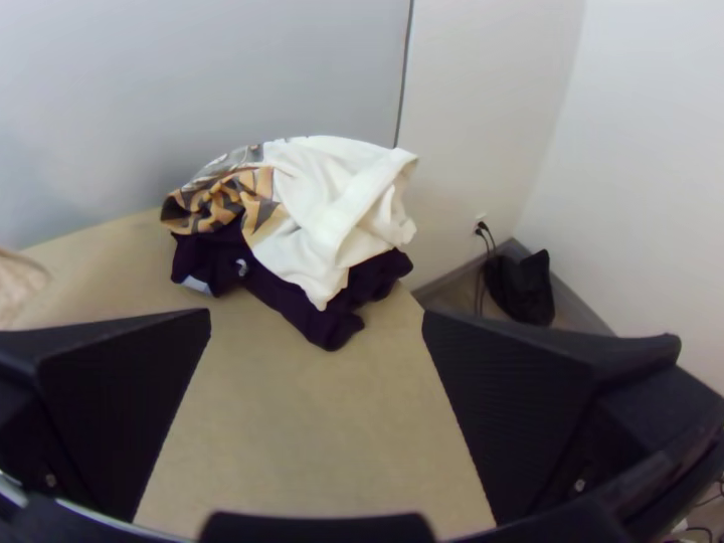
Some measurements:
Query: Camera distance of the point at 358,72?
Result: 607 millimetres
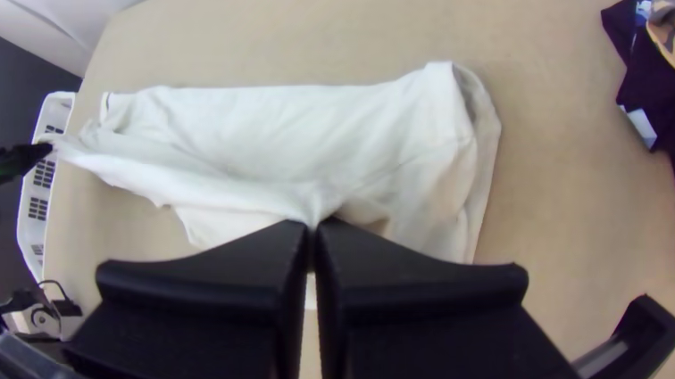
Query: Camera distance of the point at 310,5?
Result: 306 millimetres
